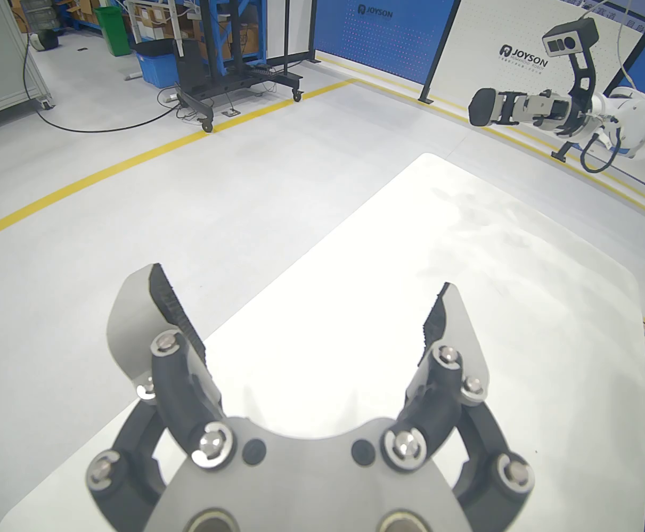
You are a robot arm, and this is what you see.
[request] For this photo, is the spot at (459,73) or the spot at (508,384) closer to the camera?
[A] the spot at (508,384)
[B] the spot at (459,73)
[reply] A
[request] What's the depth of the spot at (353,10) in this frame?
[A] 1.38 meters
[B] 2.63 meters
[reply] B
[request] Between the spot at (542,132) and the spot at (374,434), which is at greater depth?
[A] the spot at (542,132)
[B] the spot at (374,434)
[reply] A
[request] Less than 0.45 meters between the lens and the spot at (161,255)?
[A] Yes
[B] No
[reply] B
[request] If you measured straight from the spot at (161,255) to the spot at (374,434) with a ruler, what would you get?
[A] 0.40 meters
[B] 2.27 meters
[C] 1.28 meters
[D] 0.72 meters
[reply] C
